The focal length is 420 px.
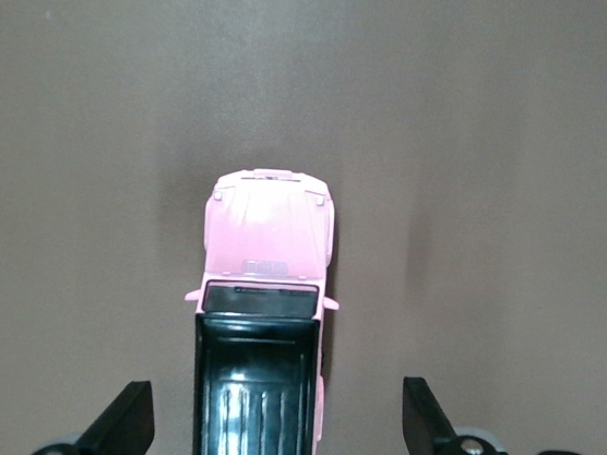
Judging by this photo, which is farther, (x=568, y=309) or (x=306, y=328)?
(x=568, y=309)

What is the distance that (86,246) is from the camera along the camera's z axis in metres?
0.191

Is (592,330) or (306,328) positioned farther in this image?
(592,330)

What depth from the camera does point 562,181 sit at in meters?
0.190

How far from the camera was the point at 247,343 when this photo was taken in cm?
14.4

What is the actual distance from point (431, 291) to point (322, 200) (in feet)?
0.234

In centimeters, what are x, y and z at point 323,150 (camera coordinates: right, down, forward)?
(0.9, -3.4, 18.8)

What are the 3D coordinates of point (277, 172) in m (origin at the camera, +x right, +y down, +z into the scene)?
(-0.011, -0.023, 0.178)

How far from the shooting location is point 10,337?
0.640 ft

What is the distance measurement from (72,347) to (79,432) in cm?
4.2

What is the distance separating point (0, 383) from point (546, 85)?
0.934 ft

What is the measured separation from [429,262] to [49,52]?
7.56 inches

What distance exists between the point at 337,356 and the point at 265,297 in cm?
6.4

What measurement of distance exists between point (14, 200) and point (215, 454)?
14.1 centimetres

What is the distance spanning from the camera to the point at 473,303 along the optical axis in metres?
0.195

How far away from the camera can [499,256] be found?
193 mm

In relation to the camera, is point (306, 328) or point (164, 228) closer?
point (306, 328)

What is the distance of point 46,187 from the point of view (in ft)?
0.620

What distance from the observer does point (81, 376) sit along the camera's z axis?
0.197 meters

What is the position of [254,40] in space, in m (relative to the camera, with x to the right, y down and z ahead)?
(-0.021, -0.081, 0.184)

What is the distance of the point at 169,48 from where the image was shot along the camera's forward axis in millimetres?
184
